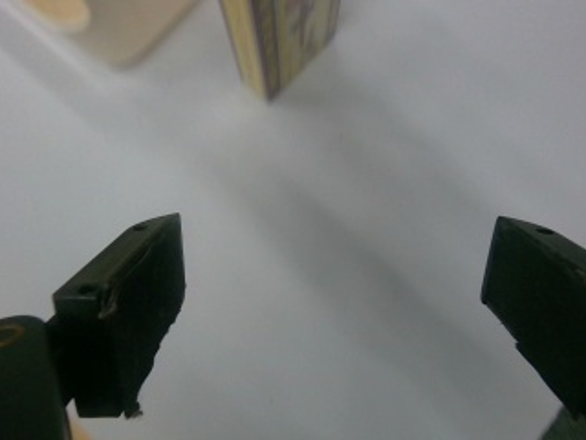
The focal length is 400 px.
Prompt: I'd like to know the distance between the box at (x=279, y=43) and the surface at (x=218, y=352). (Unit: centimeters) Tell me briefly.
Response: About 16.2 cm apart.

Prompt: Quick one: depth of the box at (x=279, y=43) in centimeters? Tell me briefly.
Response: It's 18.7 cm away.

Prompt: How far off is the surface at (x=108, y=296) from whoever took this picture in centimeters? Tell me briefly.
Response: Estimated at 6.6 cm.

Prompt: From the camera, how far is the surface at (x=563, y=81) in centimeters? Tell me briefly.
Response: Approximately 23.1 cm.

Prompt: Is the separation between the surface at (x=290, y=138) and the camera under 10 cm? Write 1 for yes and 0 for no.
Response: 0

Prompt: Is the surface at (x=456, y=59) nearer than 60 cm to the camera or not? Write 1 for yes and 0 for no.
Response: 1

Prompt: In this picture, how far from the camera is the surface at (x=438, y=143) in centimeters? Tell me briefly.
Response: It's 22.8 cm away.

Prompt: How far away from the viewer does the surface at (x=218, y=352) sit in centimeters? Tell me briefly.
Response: The camera is 21.6 cm from the surface at (x=218, y=352).

